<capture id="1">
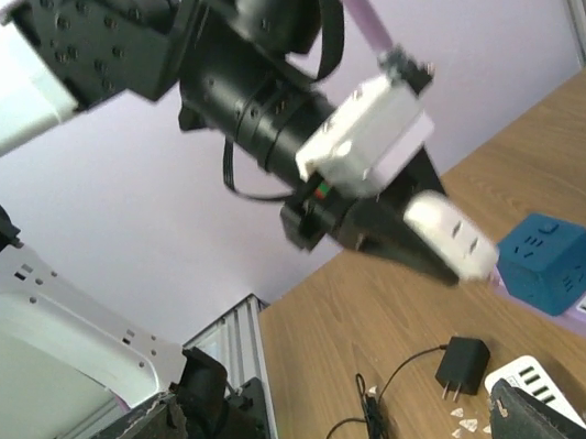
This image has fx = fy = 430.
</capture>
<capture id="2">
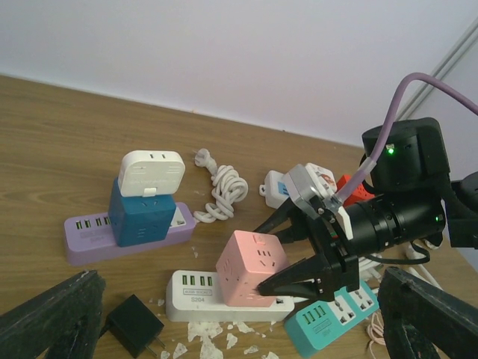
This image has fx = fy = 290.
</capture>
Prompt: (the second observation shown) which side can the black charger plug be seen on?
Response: left

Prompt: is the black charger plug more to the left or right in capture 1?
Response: right

